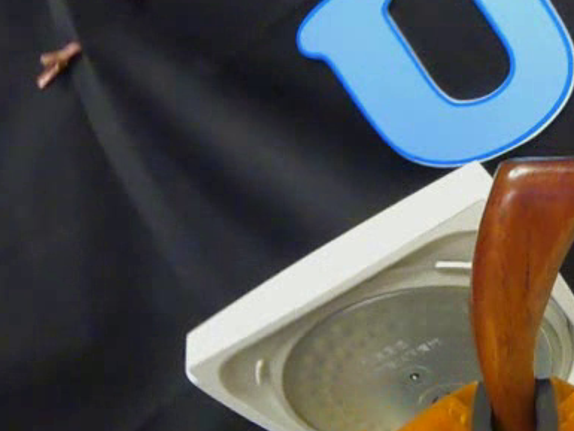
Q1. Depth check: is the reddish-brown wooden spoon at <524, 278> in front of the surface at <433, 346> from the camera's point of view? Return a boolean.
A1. true

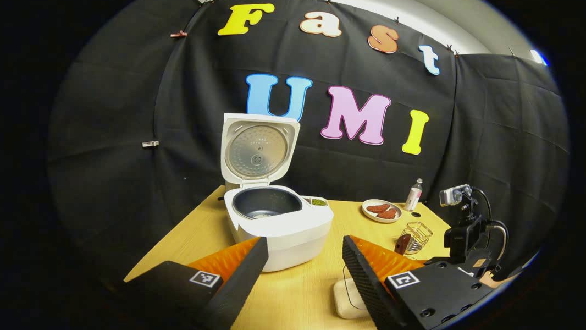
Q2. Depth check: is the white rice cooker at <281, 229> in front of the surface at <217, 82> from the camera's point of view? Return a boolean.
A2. true

